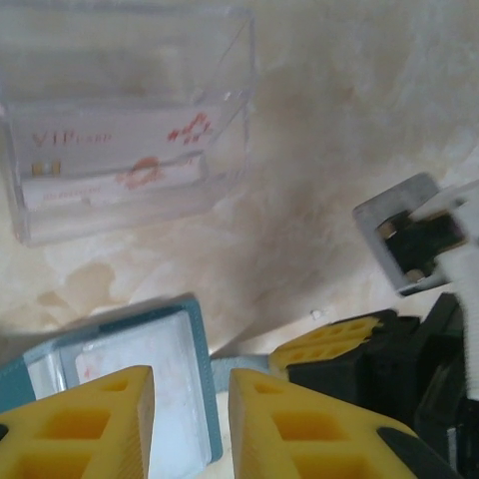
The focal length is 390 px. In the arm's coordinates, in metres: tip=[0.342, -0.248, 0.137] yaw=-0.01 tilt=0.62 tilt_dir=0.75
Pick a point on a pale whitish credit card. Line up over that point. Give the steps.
Pale whitish credit card: pixel (92, 142)
Where the gripper would land: (82, 300)
Error right in the picture: about -0.005 m (as if seen from straight overhead; perspective puts the point's pixel right of the landing spot)
Error up in the picture: about 0.072 m
Picture right, in the arm's axes = (cos(yaw), sin(yaw)) = (cos(-0.01), sin(-0.01)) = (1.000, -0.010)
Picture up, in the arm's axes = (-sin(yaw), cos(yaw)) = (0.010, 1.000)
Move = error right * picture right + error up * picture up = -0.005 * (1.000, -0.010) + 0.072 * (0.010, 1.000) = (-0.004, 0.072) m
Goal = tip + move = (0.342, -0.248) + (-0.004, 0.072) = (0.338, -0.176) m
Length of the move = sqrt((-0.004)^2 + 0.072^2) = 0.072 m
Lined up to begin with (within 0.02 m)? 0.072 >= 0.02, so no
